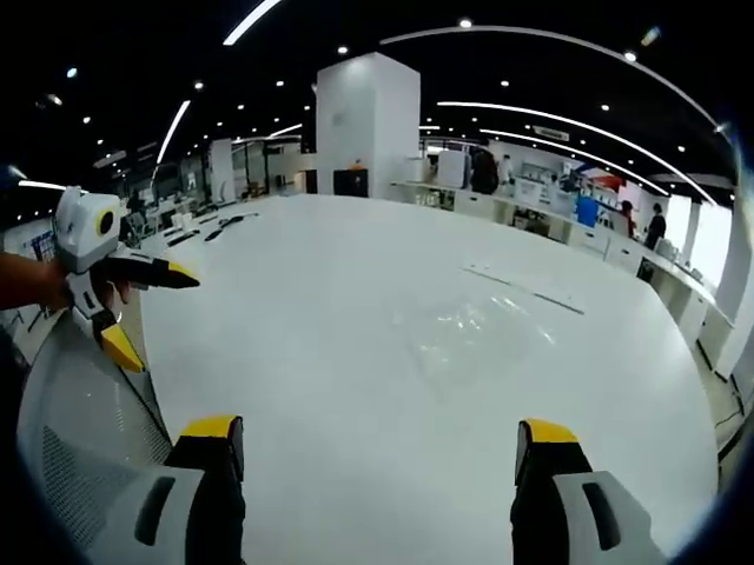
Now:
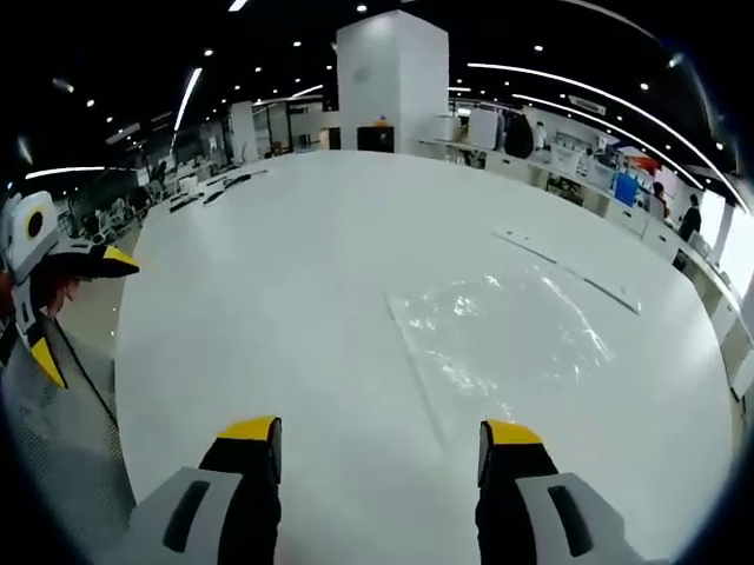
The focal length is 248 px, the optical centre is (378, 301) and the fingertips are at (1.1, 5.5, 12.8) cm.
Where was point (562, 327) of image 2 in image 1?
[531, 340]
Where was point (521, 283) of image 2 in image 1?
[490, 304]
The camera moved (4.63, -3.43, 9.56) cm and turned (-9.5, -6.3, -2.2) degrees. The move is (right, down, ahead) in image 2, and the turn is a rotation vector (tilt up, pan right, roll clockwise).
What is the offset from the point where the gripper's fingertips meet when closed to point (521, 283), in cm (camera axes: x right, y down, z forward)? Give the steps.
Same point in image 1: (490, 304)
Lens distortion: too large to triangulate
Depth by eye: about 28.5 cm
Right of the camera: about 18.6 cm
Down from the camera: about -2.4 cm
Offset = (right, down, depth) - fingertips = (18.6, -2.4, 28.5) - (1.1, 5.5, 12.8) = (17.5, -7.9, 15.7) cm
Between the fingers? no
